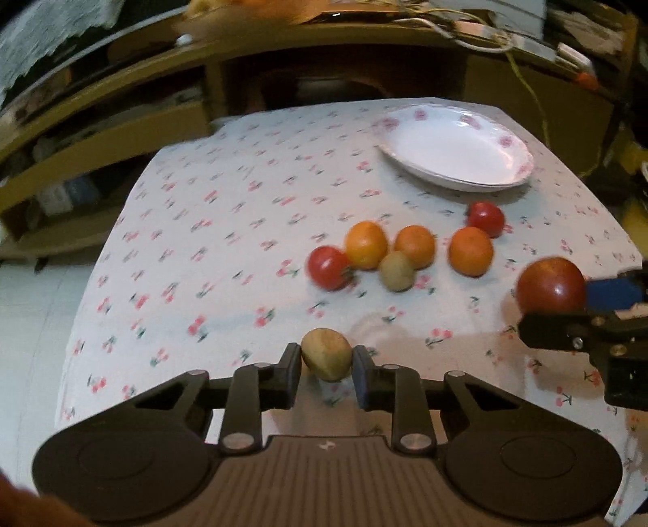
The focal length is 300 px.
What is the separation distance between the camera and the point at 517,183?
0.218 m

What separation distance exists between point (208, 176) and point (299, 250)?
158mm

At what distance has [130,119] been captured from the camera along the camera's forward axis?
35.0cm

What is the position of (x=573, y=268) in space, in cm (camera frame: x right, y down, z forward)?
(12.4, -0.6, 11.3)

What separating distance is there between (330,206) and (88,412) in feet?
0.835

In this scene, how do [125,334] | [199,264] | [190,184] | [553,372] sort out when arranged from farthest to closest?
[190,184] → [199,264] → [125,334] → [553,372]

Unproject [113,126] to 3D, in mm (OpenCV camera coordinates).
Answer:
(-349, -252, 352)

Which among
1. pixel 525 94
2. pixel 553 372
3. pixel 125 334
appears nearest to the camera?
pixel 553 372

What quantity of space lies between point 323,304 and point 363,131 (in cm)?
25.1

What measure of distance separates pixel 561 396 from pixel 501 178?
0.220 m

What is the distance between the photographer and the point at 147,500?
36 mm

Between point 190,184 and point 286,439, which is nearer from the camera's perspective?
point 286,439

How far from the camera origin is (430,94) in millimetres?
488

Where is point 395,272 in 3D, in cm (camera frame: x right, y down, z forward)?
(4.4, -0.5, 18.8)

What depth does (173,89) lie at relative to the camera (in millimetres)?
352

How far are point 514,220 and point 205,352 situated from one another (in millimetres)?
276

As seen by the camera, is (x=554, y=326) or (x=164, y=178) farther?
(x=164, y=178)

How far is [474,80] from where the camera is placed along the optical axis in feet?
1.243

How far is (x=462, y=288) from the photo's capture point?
19.7cm

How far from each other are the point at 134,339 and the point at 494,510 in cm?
22.1

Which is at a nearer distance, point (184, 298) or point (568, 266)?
point (568, 266)

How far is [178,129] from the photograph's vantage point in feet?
1.149

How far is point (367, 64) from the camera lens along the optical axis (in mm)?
422
